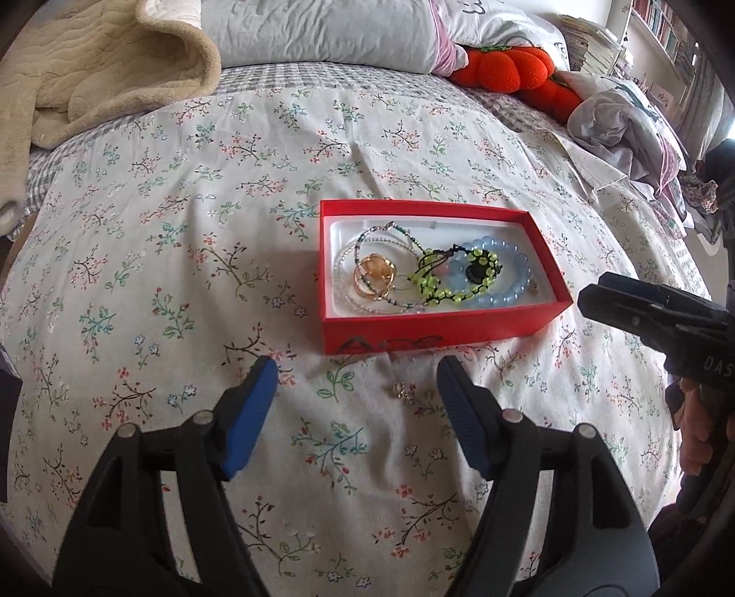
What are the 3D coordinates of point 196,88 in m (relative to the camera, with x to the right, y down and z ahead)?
(-0.240, -0.305, 0.298)

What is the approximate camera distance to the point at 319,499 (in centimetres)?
13.6

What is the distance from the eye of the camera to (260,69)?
1.476 ft

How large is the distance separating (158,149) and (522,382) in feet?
1.67

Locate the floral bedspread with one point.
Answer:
(184, 220)

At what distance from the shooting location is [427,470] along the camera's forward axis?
0.15 meters

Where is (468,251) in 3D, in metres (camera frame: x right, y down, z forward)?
(0.076, -0.025, 0.178)

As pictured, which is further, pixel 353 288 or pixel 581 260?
pixel 581 260

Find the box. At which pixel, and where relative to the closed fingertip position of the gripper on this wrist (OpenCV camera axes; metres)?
(440, 323), offset (0.050, -0.015, 0.029)

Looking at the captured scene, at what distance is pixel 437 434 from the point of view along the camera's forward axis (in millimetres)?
165

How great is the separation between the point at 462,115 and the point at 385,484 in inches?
20.00

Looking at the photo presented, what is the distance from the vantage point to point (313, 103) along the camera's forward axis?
1.107 feet

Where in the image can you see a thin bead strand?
[390, 232]

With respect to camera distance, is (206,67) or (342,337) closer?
(342,337)

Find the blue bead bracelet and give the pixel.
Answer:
(507, 296)

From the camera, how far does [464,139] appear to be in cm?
37.6

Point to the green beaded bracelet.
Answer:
(440,284)

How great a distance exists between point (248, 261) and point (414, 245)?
0.13 m

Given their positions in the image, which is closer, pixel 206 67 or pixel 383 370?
pixel 383 370

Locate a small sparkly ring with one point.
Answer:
(400,390)

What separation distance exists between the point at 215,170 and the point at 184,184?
5.0 centimetres

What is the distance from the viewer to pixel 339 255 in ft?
0.63

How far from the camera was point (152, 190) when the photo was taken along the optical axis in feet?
0.87
